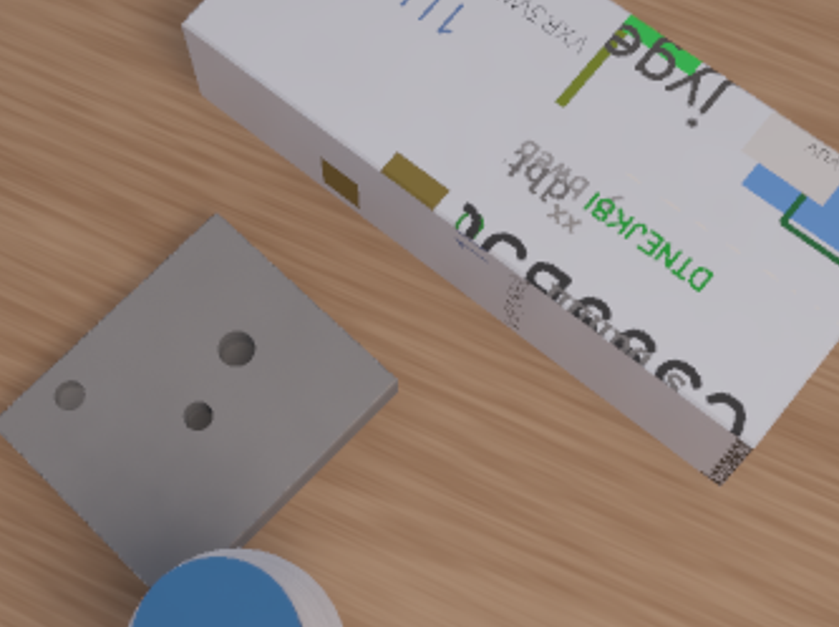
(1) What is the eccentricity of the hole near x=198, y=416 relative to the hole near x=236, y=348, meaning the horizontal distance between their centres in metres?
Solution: Around 0.019 metres
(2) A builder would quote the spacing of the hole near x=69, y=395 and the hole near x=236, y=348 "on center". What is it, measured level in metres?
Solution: Around 0.042 metres
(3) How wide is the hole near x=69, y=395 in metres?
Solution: Around 0.008 metres
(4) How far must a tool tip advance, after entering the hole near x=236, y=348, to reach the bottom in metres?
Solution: Around 0.010 metres
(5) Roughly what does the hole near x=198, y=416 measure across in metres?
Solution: Around 0.007 metres
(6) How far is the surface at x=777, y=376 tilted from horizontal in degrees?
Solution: Around 0°
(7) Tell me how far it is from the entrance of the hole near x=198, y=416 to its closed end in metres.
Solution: Around 0.010 metres
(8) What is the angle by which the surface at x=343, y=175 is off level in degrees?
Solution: Around 90°
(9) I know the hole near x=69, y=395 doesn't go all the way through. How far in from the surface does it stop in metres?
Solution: Around 0.005 metres
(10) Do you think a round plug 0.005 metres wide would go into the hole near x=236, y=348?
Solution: Yes
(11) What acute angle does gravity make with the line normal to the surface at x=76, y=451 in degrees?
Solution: Around 0°
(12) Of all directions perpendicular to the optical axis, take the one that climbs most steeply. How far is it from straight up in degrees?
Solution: Around 71°
